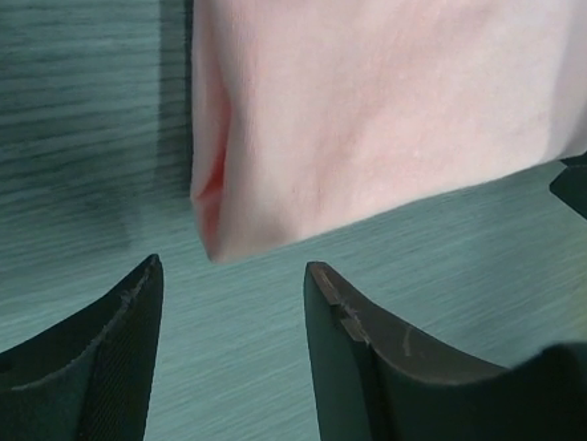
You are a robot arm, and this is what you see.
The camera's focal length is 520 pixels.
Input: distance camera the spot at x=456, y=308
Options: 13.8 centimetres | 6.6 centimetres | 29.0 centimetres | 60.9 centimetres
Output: 29.0 centimetres
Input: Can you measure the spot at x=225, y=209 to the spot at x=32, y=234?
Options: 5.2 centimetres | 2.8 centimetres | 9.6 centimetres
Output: 5.2 centimetres
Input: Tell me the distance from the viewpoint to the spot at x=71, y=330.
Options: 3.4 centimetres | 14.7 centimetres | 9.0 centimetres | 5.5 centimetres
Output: 9.0 centimetres
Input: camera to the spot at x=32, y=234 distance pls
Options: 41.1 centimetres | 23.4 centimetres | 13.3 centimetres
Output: 13.3 centimetres
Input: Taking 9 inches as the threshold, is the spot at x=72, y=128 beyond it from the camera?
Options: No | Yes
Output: No
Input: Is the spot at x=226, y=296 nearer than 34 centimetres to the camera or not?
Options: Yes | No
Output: Yes
